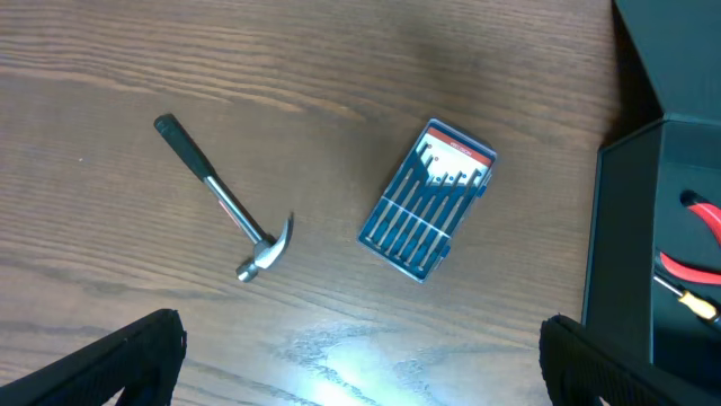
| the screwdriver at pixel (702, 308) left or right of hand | right |
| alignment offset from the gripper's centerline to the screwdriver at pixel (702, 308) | right: 27 cm; down: 13 cm |
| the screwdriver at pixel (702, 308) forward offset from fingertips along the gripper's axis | 15 cm |
